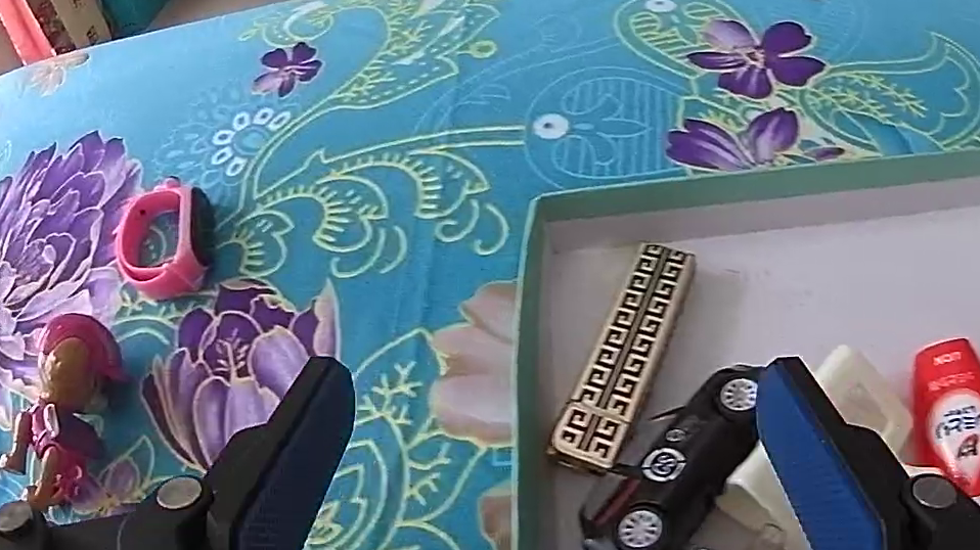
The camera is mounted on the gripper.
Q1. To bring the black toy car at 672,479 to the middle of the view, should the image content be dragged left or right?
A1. Left

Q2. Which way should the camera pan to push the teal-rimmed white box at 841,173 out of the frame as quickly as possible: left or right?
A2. Left

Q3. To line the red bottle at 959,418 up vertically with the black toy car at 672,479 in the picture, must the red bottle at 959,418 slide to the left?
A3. Yes

